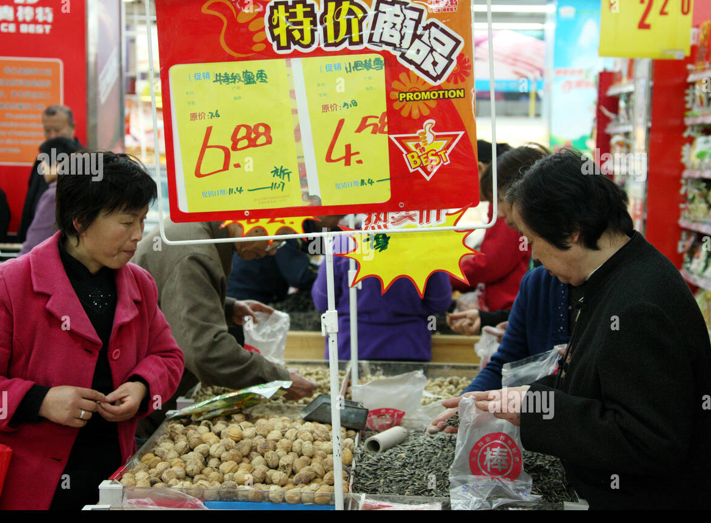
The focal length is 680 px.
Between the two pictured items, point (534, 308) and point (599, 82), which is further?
point (599, 82)

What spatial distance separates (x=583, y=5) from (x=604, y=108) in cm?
272

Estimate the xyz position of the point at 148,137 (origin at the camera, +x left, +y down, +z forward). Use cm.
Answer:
(279, -167, 912)

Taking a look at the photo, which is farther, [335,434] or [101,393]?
[101,393]

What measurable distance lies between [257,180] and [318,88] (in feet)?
0.84

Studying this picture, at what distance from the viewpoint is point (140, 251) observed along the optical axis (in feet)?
8.60

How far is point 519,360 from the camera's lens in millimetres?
2141

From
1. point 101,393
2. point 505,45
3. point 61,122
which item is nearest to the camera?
point 101,393

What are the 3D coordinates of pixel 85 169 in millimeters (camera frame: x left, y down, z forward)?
(741, -252, 1851)

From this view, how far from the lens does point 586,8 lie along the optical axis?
9.05 meters

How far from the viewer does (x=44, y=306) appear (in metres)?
1.81

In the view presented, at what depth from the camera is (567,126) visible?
9.29 metres

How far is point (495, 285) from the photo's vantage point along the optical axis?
12.9ft

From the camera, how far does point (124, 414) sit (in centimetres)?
187

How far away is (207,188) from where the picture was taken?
5.26 ft

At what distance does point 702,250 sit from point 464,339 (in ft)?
7.90

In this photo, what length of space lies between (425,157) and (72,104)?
5.00 metres

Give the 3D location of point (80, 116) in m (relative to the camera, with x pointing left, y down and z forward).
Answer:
(2.36, -1.24, 5.79)

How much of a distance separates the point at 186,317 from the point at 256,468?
0.69 m

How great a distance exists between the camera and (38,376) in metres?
1.82

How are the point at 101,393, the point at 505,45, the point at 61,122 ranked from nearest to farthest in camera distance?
the point at 101,393
the point at 61,122
the point at 505,45

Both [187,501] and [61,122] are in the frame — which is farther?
[61,122]

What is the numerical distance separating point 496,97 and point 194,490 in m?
9.35
